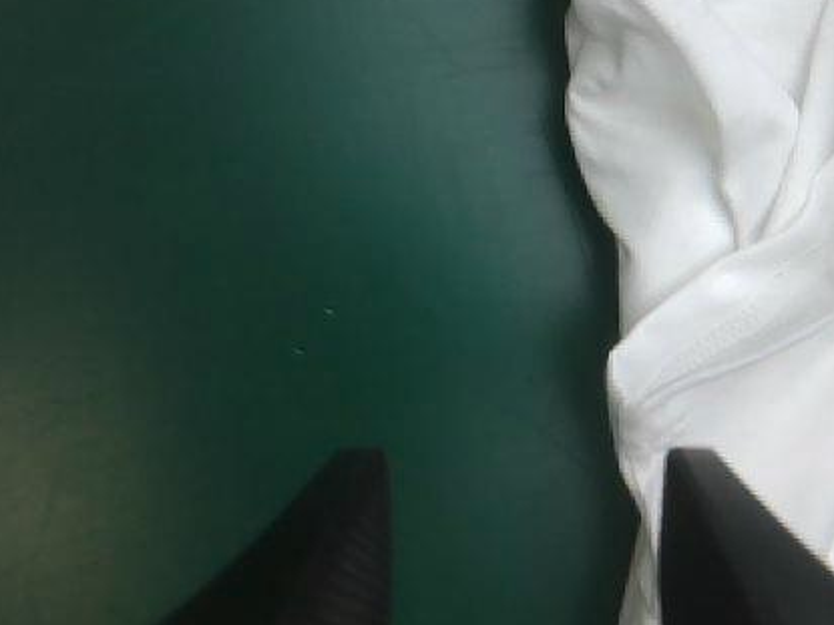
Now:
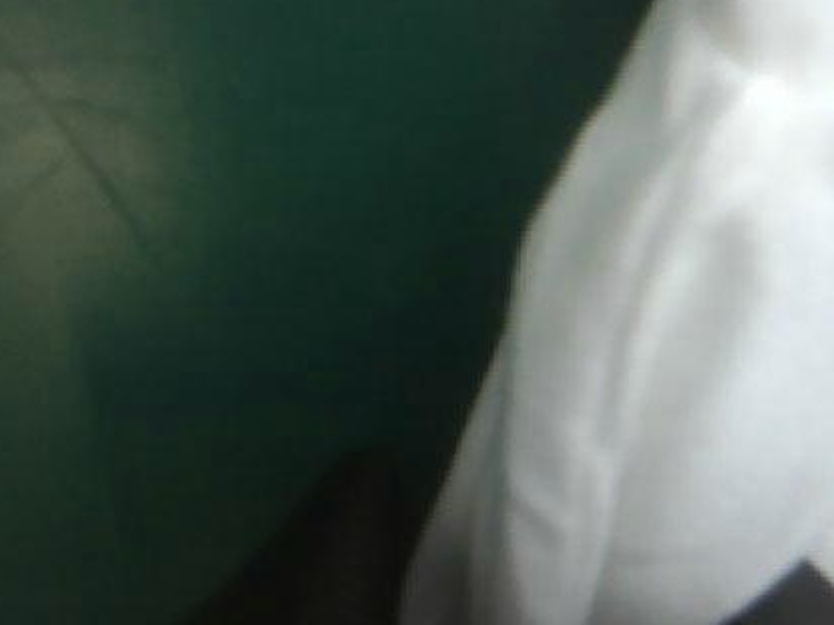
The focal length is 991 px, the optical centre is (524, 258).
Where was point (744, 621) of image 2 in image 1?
on the gripper
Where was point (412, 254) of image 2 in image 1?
out of view
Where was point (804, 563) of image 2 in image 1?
on the gripper
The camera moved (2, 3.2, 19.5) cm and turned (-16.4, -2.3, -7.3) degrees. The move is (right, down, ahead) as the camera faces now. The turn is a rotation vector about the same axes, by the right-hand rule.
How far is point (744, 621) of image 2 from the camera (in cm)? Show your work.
In image 1: it moves with the camera, so can't triangulate
Depth ≈ 8.0 cm
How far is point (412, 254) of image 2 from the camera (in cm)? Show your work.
In image 1: out of view, so can't triangulate
Depth ≈ 10.8 cm
